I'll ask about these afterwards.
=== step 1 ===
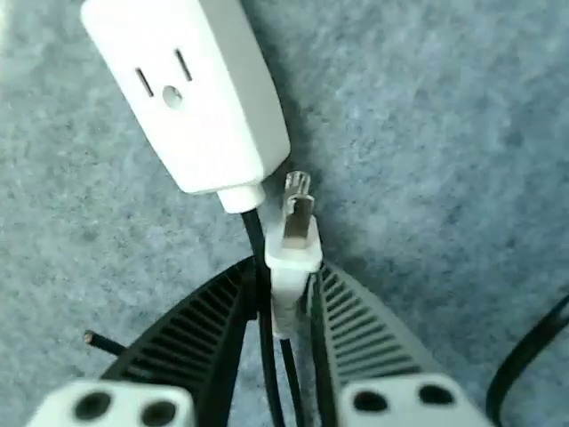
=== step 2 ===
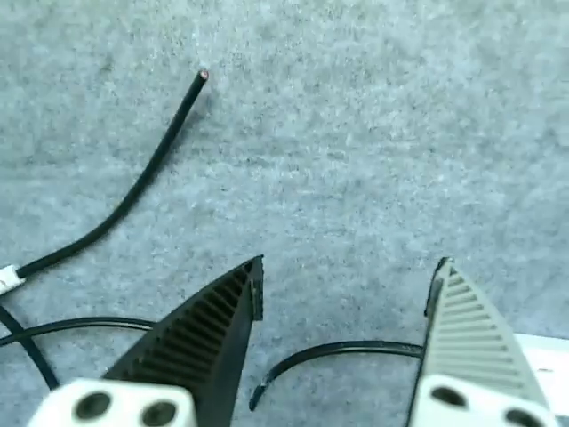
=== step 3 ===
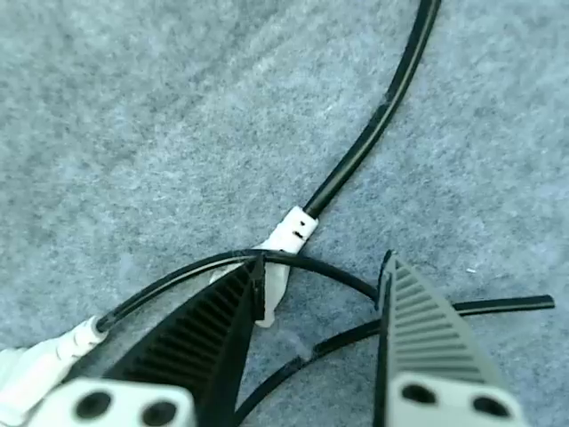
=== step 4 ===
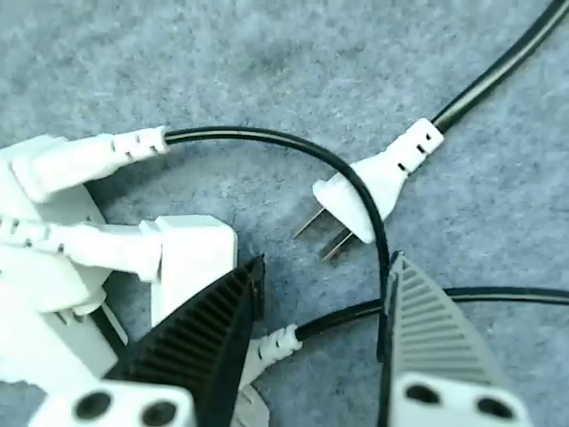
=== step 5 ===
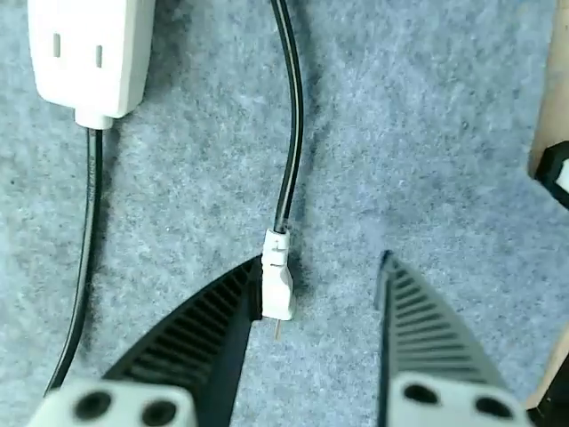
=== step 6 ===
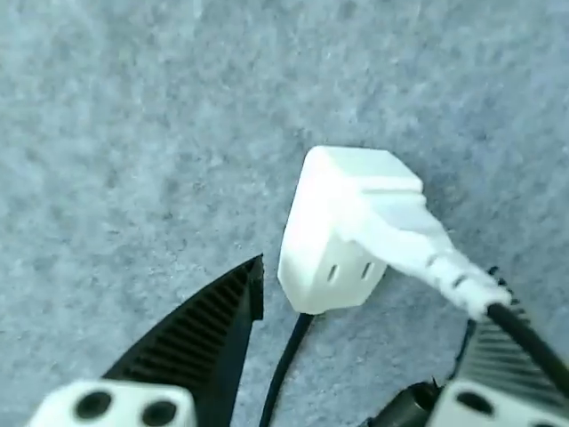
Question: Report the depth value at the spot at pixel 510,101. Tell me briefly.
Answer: Estimated at 12cm.

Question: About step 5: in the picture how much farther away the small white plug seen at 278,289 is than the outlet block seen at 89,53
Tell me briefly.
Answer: Just about 5cm.

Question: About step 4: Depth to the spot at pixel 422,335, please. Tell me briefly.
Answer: Somewhere near 9cm.

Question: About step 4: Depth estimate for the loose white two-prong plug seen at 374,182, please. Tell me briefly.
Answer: Around 12cm.

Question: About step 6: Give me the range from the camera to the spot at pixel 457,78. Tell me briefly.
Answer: About 11cm.

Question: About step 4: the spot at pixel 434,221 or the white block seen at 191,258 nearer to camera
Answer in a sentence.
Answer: It's the white block seen at 191,258.

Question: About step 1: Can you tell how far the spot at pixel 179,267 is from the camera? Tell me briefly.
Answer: 14cm from the camera.

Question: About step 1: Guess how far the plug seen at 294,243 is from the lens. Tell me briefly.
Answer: Somewhere near 11cm.

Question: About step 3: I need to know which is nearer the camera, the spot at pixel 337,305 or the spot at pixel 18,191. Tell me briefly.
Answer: the spot at pixel 18,191

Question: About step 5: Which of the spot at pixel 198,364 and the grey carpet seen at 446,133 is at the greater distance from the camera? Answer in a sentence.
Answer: The grey carpet seen at 446,133 is more distant.

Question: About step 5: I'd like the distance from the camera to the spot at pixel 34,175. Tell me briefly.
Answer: Roughly 15cm.

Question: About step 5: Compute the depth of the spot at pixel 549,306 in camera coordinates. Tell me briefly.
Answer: Roughly 18cm from the viewpoint.

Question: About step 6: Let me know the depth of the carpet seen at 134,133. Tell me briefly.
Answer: Around 12cm.

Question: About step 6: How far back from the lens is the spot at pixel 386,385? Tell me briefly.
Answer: Depth: 18cm.

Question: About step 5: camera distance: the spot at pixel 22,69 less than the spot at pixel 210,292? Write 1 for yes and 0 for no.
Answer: 0

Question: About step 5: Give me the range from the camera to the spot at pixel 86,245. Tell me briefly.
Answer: Roughly 16cm from the viewpoint.

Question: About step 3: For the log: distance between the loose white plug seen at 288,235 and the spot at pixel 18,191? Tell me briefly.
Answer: Straight line: 8cm.

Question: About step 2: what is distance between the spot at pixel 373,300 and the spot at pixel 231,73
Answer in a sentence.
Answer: The distance is about 11cm.

